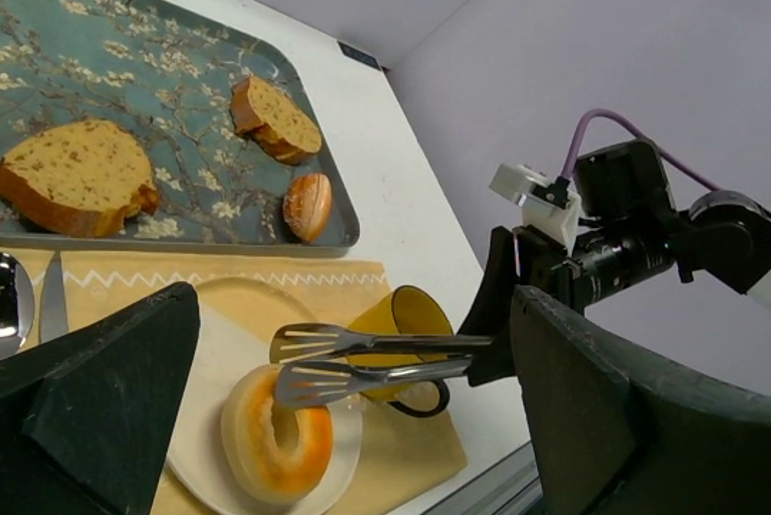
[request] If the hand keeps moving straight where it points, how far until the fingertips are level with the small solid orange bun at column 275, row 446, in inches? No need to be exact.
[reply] 2
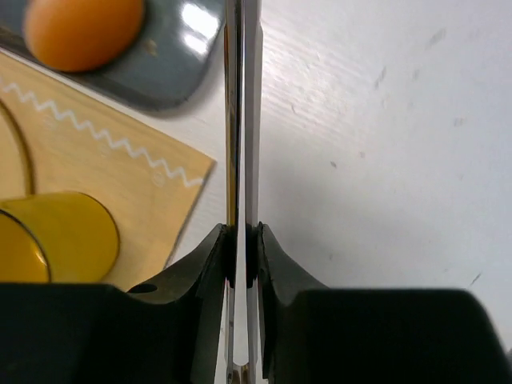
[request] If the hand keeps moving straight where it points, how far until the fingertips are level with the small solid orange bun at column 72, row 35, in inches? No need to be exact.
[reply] 5
